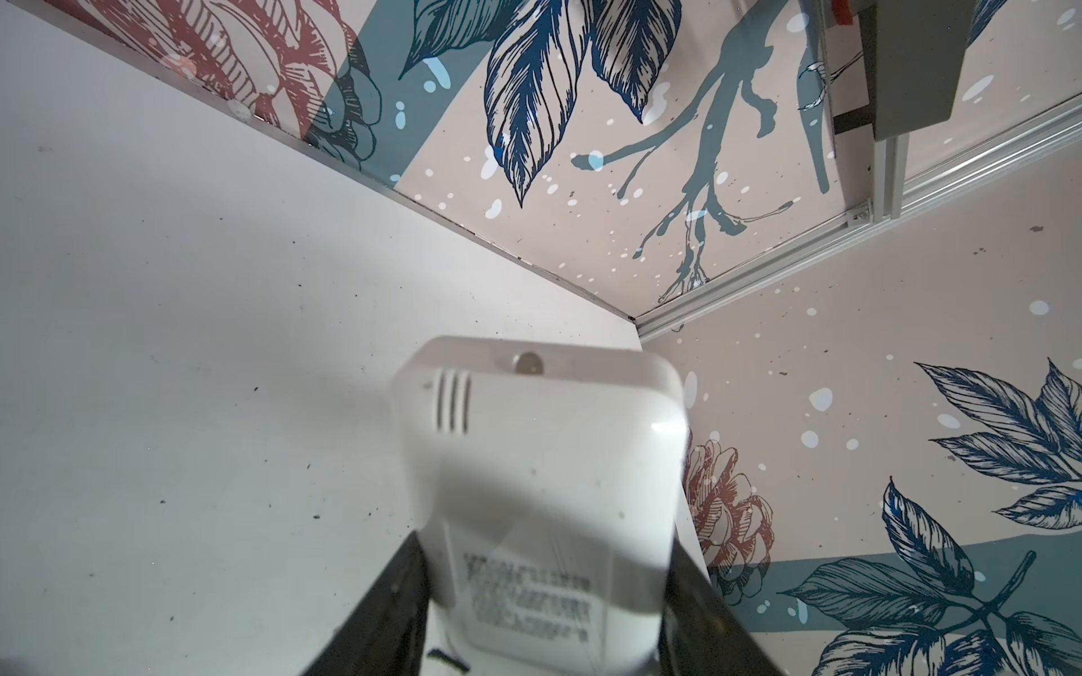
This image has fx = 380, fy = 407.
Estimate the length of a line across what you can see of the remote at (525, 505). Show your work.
True size ≈ 5.0 cm
Opposite edges: (412, 505), (677, 505)
Apparent size = 677 − 412 = 265 px
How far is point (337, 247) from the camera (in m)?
0.30
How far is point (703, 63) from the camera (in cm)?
37.0
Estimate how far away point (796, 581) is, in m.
0.57
